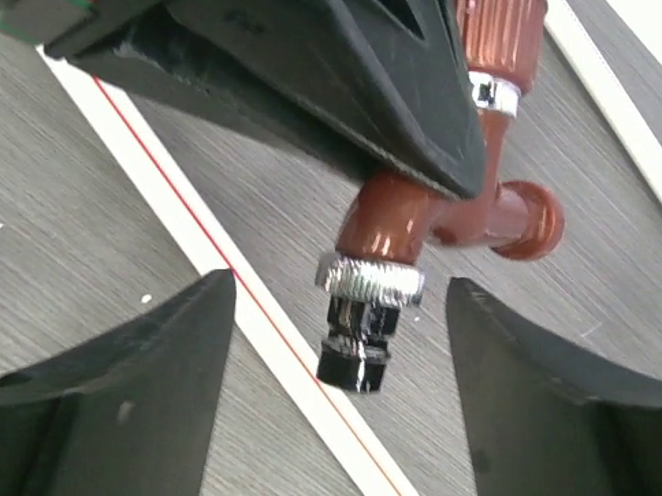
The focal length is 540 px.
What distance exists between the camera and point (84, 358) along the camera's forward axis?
8.8 centimetres

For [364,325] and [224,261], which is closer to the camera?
[364,325]

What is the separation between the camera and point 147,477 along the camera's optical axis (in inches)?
3.57

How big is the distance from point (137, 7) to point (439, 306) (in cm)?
32.3

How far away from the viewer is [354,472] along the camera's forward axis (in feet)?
1.031

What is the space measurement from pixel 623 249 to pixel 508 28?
0.403 meters

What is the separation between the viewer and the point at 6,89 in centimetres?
28.7

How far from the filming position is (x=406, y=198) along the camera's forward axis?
0.115 meters

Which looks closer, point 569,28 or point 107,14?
point 107,14

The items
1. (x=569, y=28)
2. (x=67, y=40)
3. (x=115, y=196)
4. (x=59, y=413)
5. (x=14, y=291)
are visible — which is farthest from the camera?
(x=569, y=28)

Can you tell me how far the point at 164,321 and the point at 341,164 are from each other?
1.91 inches

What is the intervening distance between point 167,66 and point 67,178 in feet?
0.759

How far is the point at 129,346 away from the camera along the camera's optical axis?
0.093 m

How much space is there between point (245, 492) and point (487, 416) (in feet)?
0.750

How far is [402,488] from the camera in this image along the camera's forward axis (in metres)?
0.315

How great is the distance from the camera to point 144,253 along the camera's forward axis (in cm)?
29.9

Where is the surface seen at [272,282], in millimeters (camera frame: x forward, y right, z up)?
(326, -35, -20)

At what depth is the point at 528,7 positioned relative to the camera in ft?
0.407

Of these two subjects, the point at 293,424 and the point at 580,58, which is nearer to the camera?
the point at 293,424

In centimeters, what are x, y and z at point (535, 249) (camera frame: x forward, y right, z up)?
(16.5, 6.4, 0.0)

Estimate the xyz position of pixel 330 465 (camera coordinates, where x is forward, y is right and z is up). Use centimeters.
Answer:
(31.9, 0.0, -12.7)

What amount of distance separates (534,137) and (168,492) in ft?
1.375

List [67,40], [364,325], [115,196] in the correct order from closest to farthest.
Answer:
[67,40] → [364,325] → [115,196]
